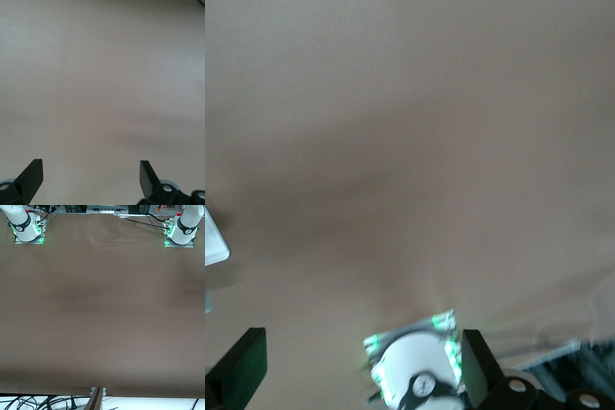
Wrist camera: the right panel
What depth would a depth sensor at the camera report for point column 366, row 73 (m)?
about 0.468m
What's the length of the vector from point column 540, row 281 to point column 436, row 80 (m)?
about 0.487m
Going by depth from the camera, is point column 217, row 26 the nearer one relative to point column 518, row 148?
yes
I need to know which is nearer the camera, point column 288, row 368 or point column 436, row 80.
point column 436, row 80
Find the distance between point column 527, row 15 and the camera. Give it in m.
about 0.500m
